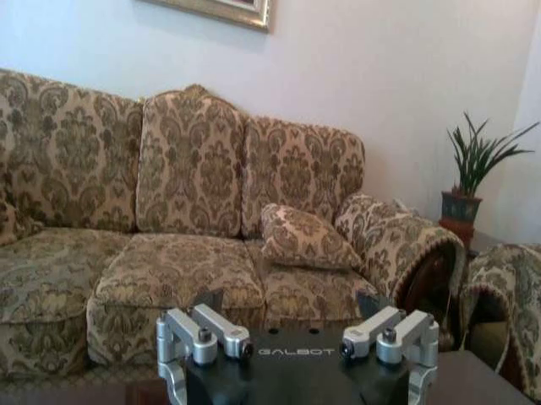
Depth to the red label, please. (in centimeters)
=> no red label in view
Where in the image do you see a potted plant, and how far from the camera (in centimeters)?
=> (473, 170), 193 centimetres
